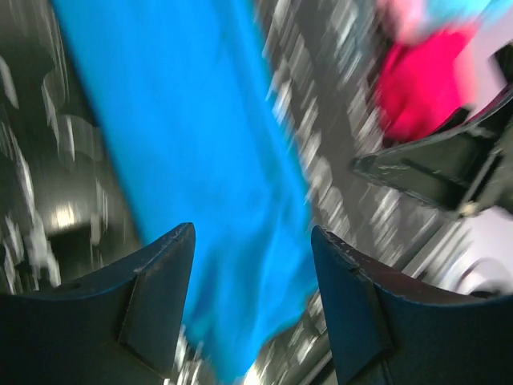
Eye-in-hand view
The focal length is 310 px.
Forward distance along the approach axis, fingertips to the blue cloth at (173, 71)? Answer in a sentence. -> In the pointing direction, the distance still to close between the jaws and the blue cloth at (173, 71) is 14 cm.
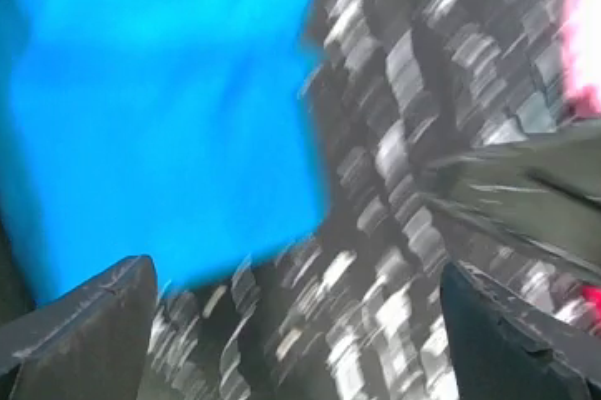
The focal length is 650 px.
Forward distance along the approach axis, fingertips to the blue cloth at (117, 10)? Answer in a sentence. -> In the pointing direction, the distance still to close between the jaws and the blue cloth at (117, 10) is 18 cm.
